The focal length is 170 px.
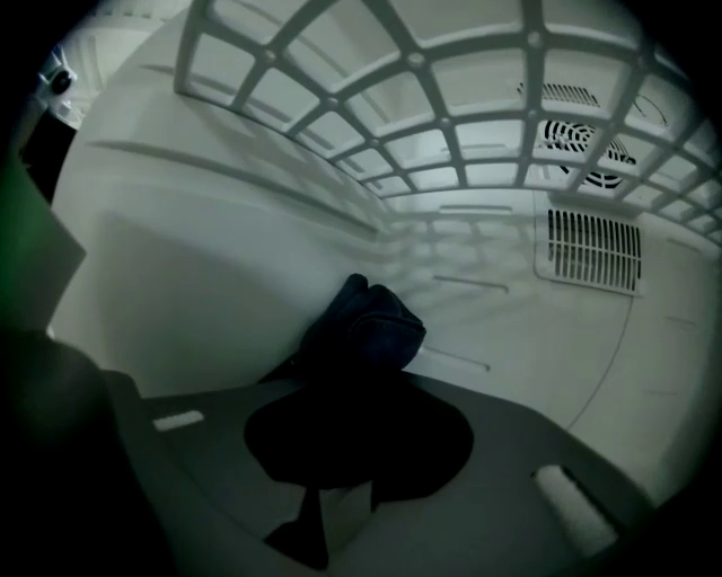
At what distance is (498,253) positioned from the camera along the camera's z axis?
0.105 meters

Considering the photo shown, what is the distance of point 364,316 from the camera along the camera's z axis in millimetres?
94

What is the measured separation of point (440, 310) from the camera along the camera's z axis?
0.426ft

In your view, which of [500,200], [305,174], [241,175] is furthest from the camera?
[500,200]

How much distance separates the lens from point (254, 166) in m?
0.060

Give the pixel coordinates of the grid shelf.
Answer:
[452,124]

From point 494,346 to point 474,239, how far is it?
0.083 metres

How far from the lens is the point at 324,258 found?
10.2 cm

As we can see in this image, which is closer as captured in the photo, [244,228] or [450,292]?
[244,228]

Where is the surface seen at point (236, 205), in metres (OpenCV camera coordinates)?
(-0.054, -0.034, 0.059)

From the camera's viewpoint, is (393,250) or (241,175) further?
(393,250)

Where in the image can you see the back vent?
(588,243)

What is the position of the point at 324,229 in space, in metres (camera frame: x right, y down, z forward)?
(-0.023, -0.034, 0.099)

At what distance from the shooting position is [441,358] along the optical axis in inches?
4.98

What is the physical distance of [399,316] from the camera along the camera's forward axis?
9.9cm

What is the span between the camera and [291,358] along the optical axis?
9.7 centimetres

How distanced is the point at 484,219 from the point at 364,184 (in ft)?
0.316

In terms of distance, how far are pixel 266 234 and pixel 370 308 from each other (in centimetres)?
6.8

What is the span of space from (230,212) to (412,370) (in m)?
0.167
